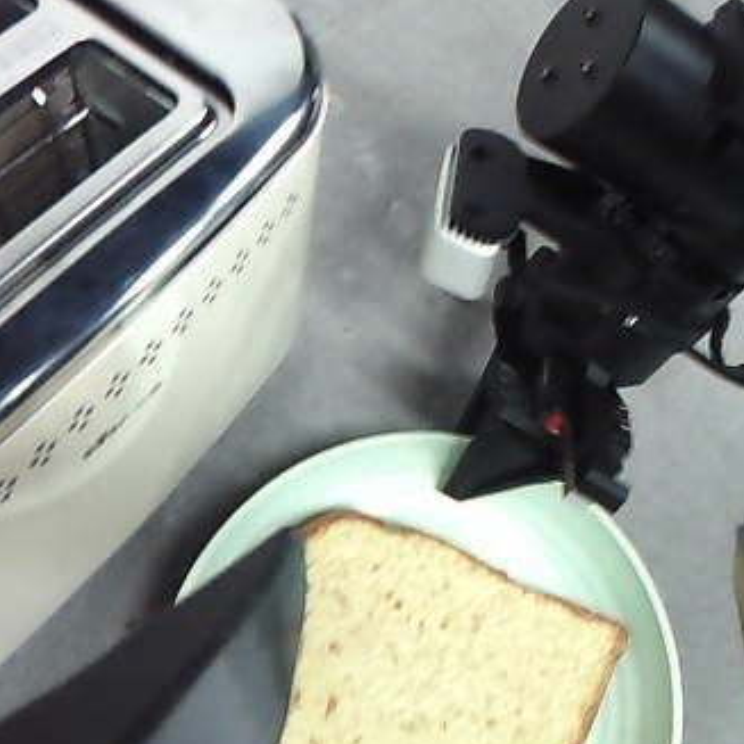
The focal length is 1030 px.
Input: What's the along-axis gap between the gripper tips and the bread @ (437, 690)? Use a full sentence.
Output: Measured along the approach axis, the fingertips are short of the bread @ (437, 690) by 22.6 cm.
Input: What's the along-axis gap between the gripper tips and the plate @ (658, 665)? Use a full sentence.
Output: Measured along the approach axis, the fingertips are short of the plate @ (658, 665) by 25.0 cm.
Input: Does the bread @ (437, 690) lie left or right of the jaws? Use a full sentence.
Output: The bread @ (437, 690) is positioned to the gripper's left.
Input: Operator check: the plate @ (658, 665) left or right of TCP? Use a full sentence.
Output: To bring the tool in line with the plate @ (658, 665), nudge it right.
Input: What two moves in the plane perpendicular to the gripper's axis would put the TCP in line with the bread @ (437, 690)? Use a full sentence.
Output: The in-plane displacement from the gripper axis to the bread @ (437, 690) amounts to 3.5 cm left and 21.6 cm down.
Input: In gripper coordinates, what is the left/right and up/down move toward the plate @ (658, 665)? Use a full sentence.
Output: To center the plate @ (658, 665) on the tool axis, the gripper moves 5.5 cm right and 22.5 cm down.
